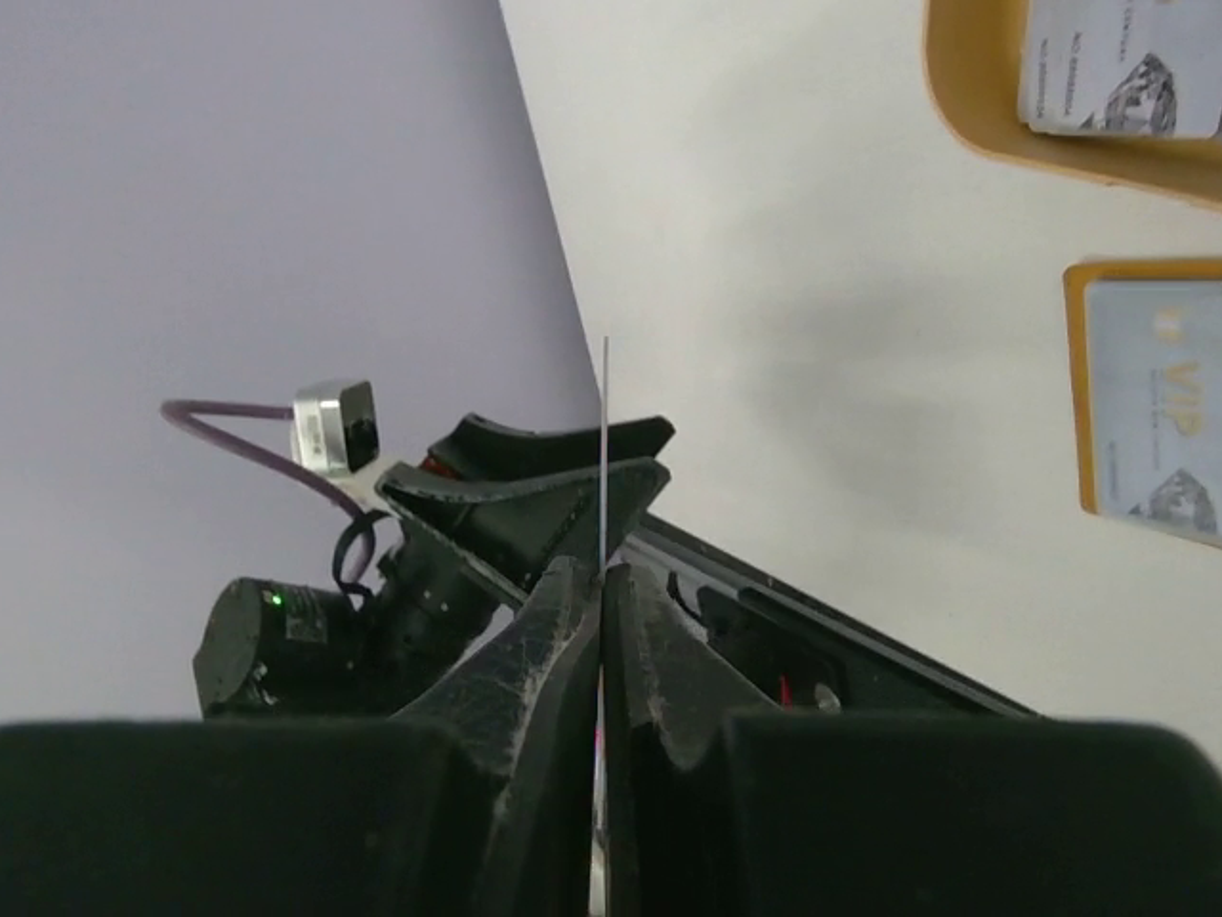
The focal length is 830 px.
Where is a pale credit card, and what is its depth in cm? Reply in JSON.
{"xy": [1173, 333], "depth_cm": 28.0}
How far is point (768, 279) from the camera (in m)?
0.50
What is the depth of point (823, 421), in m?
0.50
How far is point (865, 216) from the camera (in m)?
0.41
